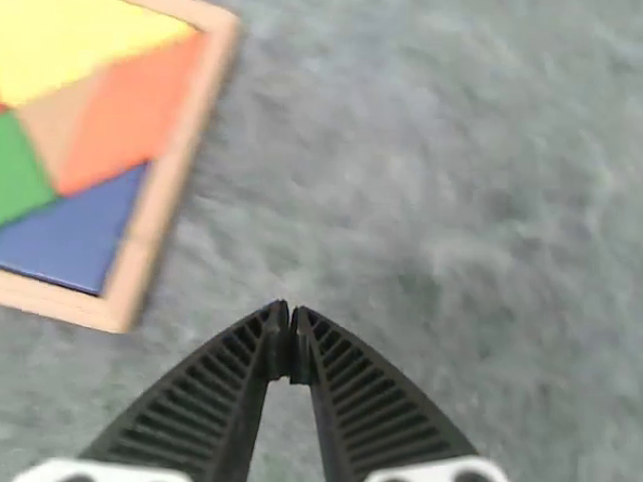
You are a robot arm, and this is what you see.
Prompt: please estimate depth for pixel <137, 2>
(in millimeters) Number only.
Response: 175

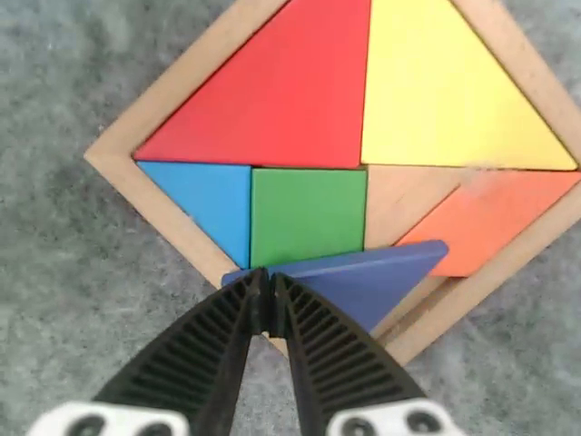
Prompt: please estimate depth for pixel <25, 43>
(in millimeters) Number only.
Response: 124

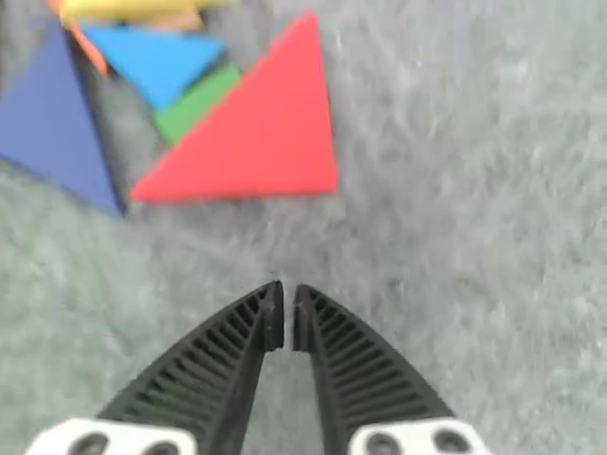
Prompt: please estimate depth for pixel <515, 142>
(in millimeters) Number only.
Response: 195

